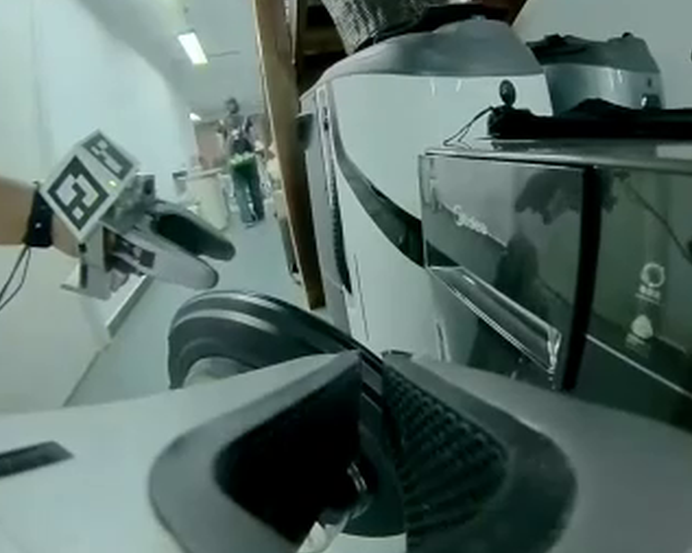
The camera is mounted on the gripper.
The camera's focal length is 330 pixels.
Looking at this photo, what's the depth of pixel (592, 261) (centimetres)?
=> 14 centimetres
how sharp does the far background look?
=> blurry and low-detail
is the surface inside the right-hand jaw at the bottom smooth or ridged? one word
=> ridged
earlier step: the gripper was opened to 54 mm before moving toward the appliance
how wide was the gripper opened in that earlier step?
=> 54 mm
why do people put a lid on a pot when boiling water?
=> it traps heat so it boils faster
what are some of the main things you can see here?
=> gripper jaws, a dark-fronted appliance, a wheel or tire shape, a marker cube, a person
